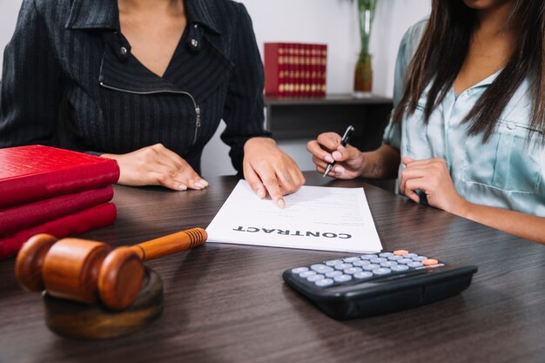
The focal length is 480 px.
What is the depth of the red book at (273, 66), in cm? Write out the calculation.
Opposite edges: (273, 42), (270, 96)
Actual size ≈ 29.1 cm
Apparent size = sqrt((273 - 270)^2 + (96 - 42)^2) = 54 px
Depth = focal length * actual size / apparent size = 480 * 29.1 / 54 = 258.7 cm
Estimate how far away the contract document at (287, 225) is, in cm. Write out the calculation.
Opposite edges: (206, 229), (380, 241)
Actual size ≈ 26.3 cm
Apparent size = sqrt((380 - 206)^2 + (241 - 229)^2) = 174 px
Depth = focal length * actual size / apparent size = 480 * 26.3 / 174 = 72.6 cm
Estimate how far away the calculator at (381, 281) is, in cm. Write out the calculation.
Opposite edges: (300, 295), (478, 268)
Actual size ≈ 17.5 cm
Apparent size = sqrt((478 - 300)^2 + (295 - 268)^2) = 180 px
Depth = focal length * actual size / apparent size = 480 * 17.5 / 180 = 46.7 cm
